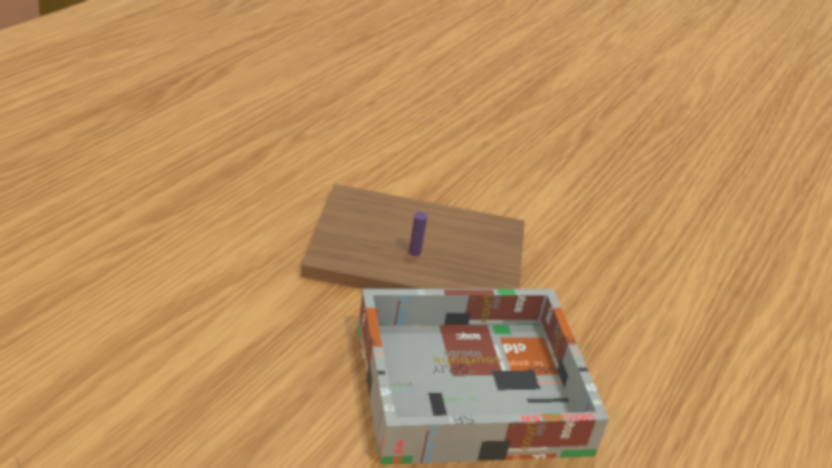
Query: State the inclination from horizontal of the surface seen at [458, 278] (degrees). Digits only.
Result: 0
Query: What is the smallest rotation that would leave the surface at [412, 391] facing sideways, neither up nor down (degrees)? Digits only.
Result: 90
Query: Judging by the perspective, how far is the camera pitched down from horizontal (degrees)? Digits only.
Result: 35
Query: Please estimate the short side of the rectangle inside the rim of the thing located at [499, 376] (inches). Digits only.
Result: 2.9
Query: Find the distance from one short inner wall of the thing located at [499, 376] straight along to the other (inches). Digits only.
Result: 3.3
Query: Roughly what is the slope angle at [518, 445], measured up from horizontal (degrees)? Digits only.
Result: 90
